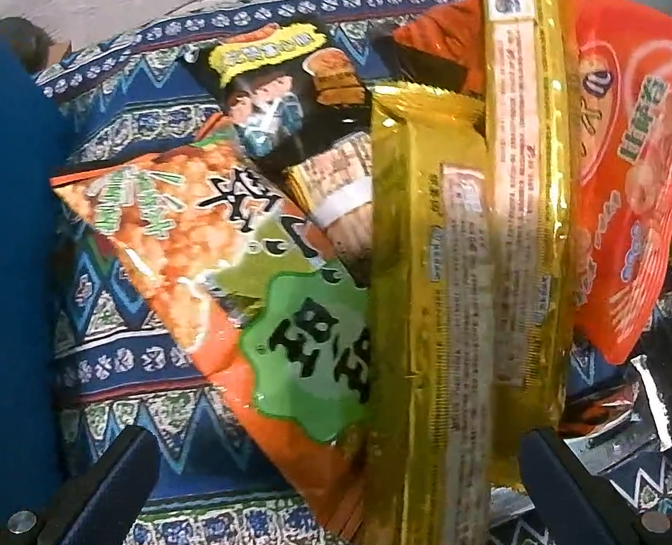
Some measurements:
Operator: Which of the gold packs at pixel (447, 364) and the point at (254, 40) is at the greater distance from the camera?
Robot: point at (254, 40)
Operator: From where the camera sits, does the red bag at pixel (639, 165) lie nearer than the point at (353, 50)? Answer yes or no.
Robot: yes
Operator: Which is the far one, the point at (72, 348) or the orange-green bag at pixel (269, 308)?
Robot: point at (72, 348)
